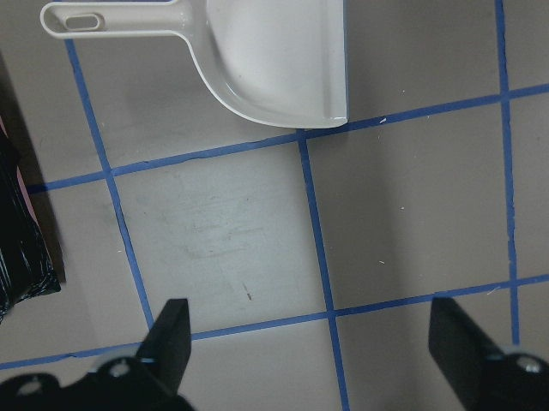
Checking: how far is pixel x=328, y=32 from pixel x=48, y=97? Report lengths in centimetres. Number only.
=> 33.0
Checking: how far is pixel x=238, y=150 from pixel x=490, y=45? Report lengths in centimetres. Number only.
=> 30.9
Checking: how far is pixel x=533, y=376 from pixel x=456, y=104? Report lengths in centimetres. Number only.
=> 43.0
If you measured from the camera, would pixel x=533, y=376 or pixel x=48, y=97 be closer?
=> pixel x=533, y=376
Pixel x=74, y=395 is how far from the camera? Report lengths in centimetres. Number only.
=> 9.4
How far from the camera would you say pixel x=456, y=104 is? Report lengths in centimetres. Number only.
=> 46.5
